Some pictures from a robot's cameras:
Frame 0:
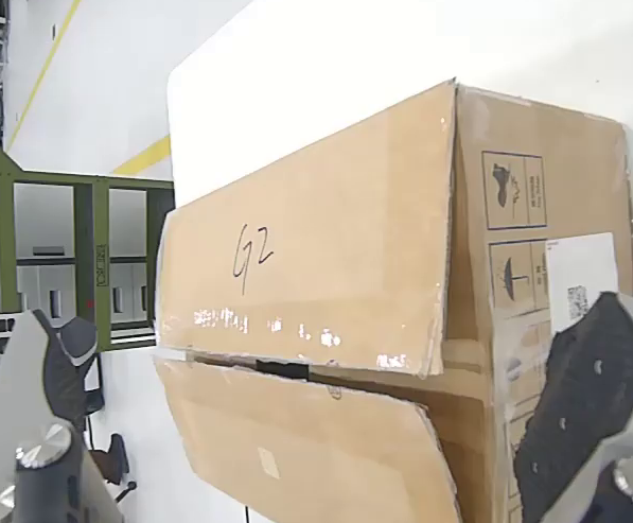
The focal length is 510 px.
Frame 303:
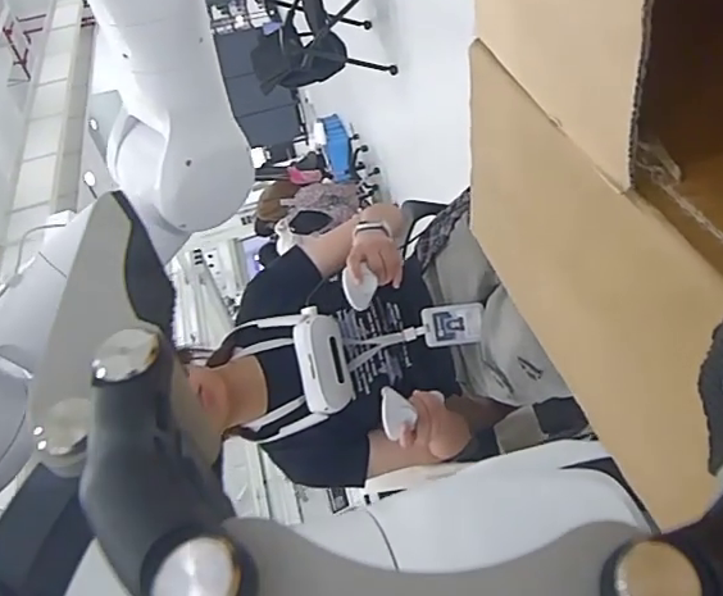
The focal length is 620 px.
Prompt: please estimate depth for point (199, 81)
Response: 50.9 centimeters

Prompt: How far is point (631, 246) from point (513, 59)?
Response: 8.4 centimeters

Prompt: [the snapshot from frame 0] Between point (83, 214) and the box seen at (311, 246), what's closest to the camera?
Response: The box seen at (311, 246)

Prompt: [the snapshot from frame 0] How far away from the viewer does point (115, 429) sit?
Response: 323.8 centimeters

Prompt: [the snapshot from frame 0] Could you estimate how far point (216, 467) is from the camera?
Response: 38.6 centimeters

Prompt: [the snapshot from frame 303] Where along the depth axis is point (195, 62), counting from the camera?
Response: 49.5 centimeters

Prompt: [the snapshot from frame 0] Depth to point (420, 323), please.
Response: 20.1 centimeters

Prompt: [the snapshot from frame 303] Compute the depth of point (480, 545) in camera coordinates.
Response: 44.0 centimeters

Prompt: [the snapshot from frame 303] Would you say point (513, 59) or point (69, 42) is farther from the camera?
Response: Point (69, 42)

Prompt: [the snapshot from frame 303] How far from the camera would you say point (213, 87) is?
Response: 52.3 centimeters

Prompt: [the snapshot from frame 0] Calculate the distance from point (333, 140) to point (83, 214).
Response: 180.7 centimeters

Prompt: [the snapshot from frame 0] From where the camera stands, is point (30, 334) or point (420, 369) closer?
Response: Point (30, 334)

